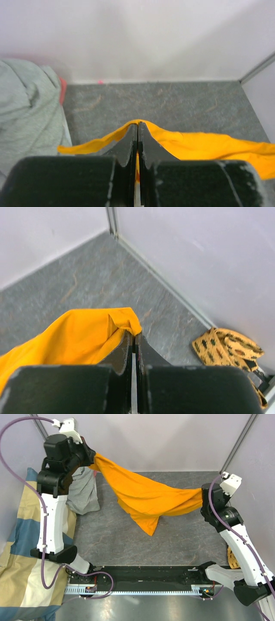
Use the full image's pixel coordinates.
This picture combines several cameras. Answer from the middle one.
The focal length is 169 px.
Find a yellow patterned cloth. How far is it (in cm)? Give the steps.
Pixel: (228, 347)
Endpoints: (191, 343), (263, 354)
Span in pixels = sqrt((263 - 191)^2 + (354 - 343)^2) = 73 px
True span ≈ 18.1 cm
Distance from the camera = focal length * true span / span in pixels = 169 * 18.1 / 73 = 41.9 cm
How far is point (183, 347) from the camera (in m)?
0.462
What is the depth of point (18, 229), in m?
0.471
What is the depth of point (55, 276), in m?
0.567
